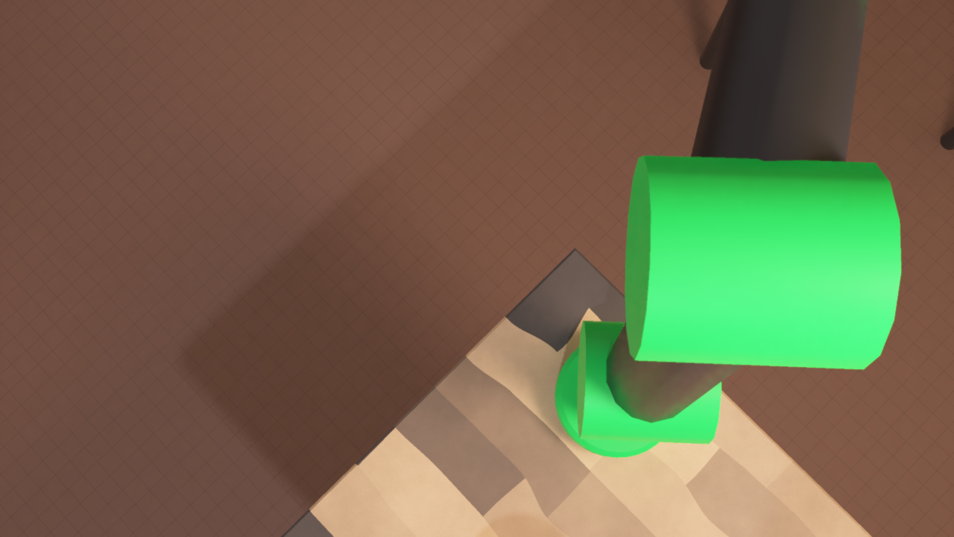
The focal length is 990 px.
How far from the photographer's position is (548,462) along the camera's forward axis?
2.476 feet

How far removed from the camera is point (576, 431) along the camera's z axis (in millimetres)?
724

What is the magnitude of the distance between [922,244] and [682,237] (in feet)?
4.304

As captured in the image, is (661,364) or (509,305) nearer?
(661,364)

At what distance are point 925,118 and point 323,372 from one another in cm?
98.7

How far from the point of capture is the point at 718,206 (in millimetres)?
303

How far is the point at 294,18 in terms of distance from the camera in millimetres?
1565

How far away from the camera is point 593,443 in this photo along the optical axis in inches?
28.41

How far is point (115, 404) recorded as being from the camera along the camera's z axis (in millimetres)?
1465

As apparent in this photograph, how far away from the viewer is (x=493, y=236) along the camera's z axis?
1.491 metres

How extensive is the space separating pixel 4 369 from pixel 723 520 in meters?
1.159

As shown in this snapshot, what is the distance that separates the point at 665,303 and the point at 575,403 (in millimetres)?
434

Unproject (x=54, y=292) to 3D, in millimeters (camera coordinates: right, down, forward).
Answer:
(-640, 37, 1498)

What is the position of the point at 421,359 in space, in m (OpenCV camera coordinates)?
(-0.082, 0.134, 1.462)

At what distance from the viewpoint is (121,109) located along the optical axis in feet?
5.077

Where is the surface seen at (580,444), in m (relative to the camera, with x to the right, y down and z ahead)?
(0.076, 0.129, 0.729)

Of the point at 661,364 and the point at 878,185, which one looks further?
the point at 661,364

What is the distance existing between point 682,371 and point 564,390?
0.333 meters

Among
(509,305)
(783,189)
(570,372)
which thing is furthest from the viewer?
(509,305)

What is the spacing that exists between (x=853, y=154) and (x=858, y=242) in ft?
4.235

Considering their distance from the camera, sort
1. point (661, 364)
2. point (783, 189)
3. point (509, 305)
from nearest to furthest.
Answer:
point (783, 189), point (661, 364), point (509, 305)

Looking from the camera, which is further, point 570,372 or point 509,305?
point 509,305

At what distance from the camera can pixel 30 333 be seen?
4.882 ft
